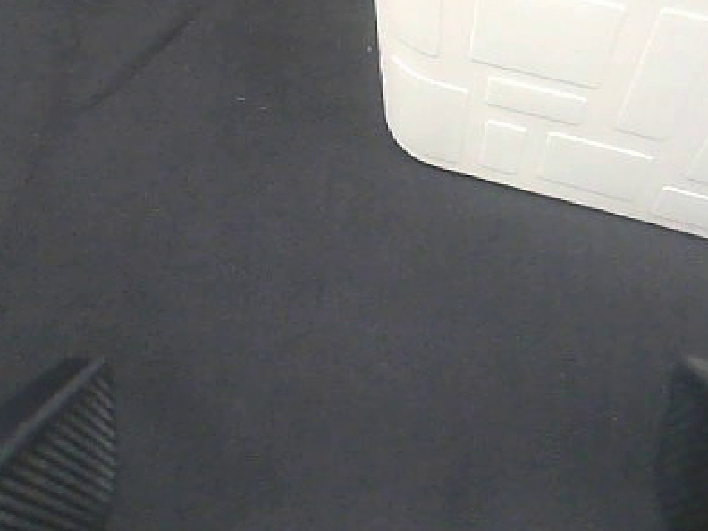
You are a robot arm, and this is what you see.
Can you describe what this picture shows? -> A white object with a raised pattern of rectangles sits on a dark cloth-like surface, with black ribbed gripper fingers at the lower corners.
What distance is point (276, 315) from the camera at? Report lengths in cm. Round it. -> 36
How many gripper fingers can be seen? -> Two gripper fingers can be seen.
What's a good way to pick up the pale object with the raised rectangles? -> Grip it by an edge.
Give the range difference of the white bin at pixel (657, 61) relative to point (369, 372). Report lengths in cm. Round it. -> -6
